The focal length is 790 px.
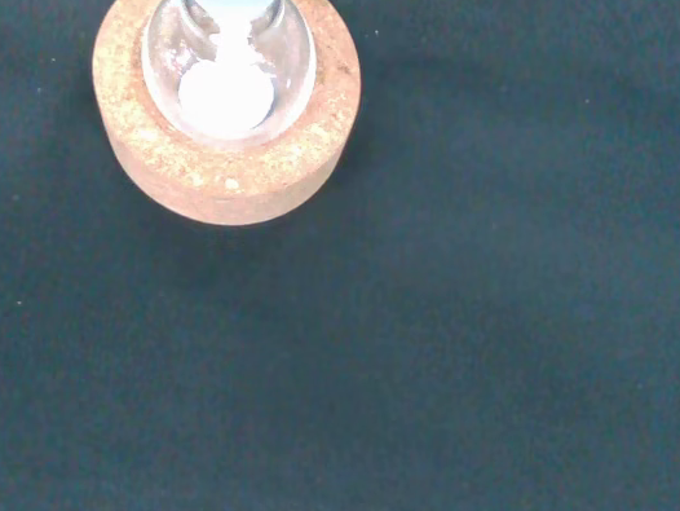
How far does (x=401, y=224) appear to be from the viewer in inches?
10.24

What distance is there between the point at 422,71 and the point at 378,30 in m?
0.021

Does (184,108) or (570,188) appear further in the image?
(570,188)

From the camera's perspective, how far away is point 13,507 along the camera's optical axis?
0.218 meters

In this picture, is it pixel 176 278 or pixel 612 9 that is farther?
pixel 612 9

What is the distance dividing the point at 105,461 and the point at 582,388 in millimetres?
149

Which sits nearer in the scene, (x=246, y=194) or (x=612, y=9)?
(x=246, y=194)

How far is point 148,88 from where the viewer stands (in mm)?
226

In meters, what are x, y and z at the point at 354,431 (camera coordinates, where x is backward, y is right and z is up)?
(-0.239, 0.005, -0.054)

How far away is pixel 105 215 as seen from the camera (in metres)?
0.245

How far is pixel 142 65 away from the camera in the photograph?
22.8 cm

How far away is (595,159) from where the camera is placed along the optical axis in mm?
279

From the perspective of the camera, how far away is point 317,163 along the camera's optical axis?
0.231 metres

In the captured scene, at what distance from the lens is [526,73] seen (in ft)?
0.932

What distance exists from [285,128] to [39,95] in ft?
0.270

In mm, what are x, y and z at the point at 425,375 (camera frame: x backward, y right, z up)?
(-247, 27, -38)

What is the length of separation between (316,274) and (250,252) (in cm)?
2.2

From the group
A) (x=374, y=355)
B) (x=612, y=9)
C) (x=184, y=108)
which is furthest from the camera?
(x=612, y=9)

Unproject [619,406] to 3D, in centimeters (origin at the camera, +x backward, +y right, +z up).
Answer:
(-25.5, 9.0, -4.9)

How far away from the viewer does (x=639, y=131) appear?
0.285 metres

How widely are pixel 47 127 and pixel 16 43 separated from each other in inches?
1.21

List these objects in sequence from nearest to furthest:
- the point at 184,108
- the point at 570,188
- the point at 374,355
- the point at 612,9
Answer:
the point at 184,108, the point at 374,355, the point at 570,188, the point at 612,9

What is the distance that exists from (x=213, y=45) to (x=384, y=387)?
0.113 m
